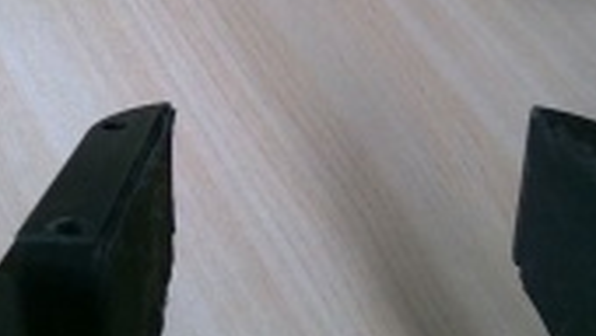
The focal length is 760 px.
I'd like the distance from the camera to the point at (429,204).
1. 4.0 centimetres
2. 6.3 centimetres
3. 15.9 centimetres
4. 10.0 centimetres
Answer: 3
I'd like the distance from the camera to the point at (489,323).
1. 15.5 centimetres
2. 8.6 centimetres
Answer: 1
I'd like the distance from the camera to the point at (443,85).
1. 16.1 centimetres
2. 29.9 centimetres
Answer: 1
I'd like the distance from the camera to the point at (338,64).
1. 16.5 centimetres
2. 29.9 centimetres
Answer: 1
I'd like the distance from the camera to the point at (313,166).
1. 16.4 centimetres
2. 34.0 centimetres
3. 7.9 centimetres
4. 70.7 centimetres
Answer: 1
